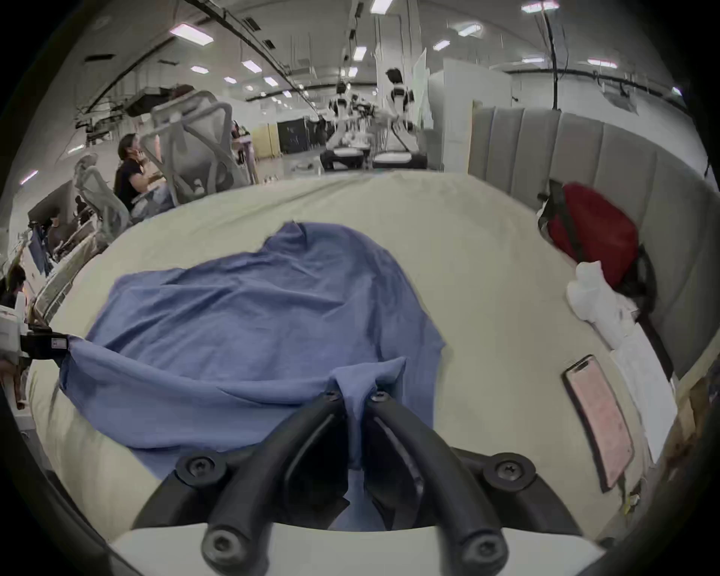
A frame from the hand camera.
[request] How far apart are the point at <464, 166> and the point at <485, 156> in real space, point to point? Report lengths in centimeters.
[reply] The distance is about 222.5 cm.
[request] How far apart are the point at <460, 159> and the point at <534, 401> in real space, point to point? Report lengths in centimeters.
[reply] The distance is about 307.4 cm.
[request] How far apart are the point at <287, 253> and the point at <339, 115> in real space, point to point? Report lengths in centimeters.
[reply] The distance is about 337.5 cm.
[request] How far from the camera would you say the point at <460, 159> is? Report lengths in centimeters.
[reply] Approximately 230.8 cm.
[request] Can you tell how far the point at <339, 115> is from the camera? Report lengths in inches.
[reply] Close to 99.2 in.
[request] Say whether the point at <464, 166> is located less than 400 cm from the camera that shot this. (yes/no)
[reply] yes
